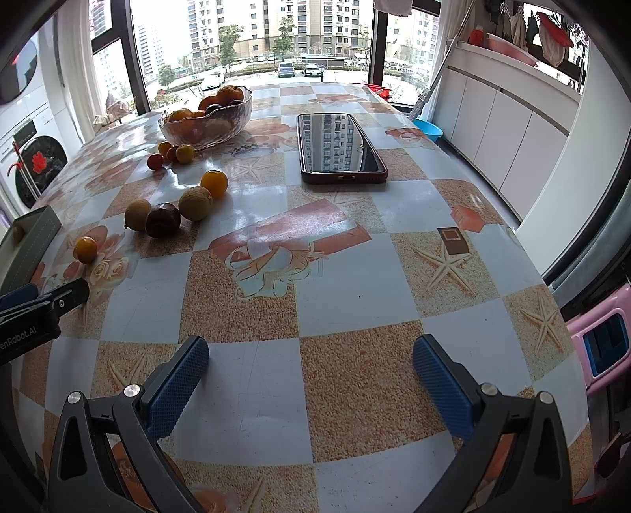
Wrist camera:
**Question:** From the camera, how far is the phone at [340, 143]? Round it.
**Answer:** 9 in

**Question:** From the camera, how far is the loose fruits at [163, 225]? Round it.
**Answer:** 6 in

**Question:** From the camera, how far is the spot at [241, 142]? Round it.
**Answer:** 10 in

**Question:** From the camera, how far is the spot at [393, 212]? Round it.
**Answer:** 7 in

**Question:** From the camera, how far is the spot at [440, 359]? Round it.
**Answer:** 3 in

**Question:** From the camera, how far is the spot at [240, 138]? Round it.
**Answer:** 10 in

